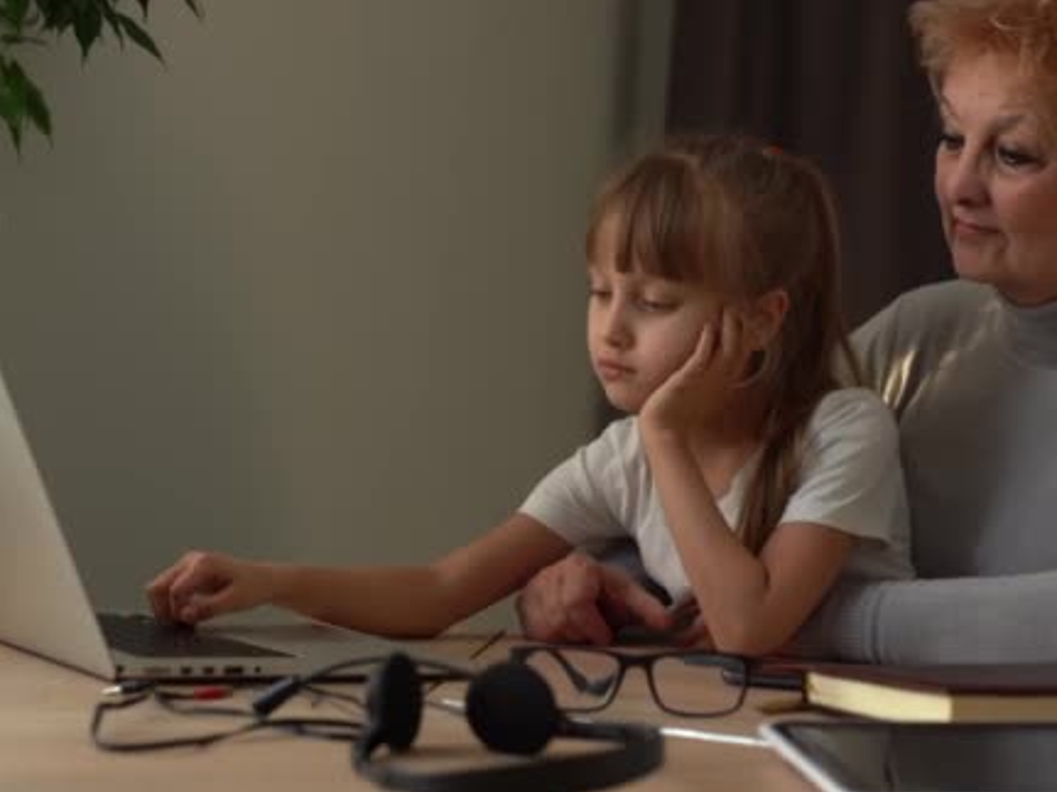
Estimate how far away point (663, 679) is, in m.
1.25
